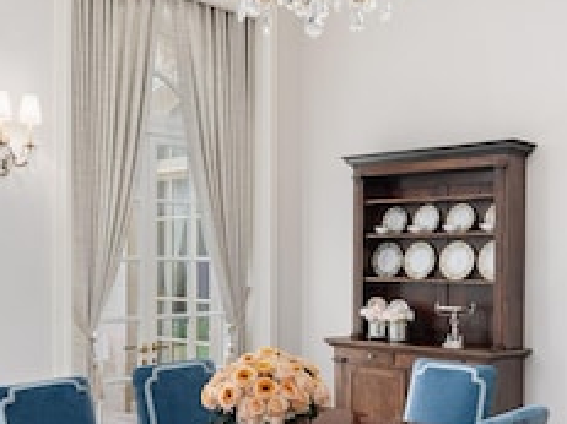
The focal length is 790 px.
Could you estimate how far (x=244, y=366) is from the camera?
8.27 feet

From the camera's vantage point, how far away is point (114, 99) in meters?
4.69

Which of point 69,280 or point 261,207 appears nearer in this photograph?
point 69,280

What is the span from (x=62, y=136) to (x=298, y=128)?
73.9 inches

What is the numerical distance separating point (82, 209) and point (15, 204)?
402 mm

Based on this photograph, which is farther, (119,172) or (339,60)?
(339,60)

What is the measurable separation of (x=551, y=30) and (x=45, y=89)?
277 centimetres

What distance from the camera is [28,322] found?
416 cm

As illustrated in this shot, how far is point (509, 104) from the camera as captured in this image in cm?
463

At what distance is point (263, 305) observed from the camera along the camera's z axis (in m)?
5.36

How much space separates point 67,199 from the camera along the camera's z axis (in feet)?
14.2

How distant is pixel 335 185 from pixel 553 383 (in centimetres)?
199

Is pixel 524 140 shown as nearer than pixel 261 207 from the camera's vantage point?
Yes

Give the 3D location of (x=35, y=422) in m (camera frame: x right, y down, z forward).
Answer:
(-0.90, 0.77, 2.83)

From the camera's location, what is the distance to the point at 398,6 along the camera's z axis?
5209 mm

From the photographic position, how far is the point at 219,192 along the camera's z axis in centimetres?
520

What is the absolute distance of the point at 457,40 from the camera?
4.90 metres

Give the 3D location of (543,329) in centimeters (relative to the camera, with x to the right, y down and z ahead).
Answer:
(147, 67, 437)

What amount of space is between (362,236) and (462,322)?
2.72ft

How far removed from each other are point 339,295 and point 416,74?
5.01 ft

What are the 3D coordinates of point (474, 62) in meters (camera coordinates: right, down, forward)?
(1.14, -0.88, 4.81)
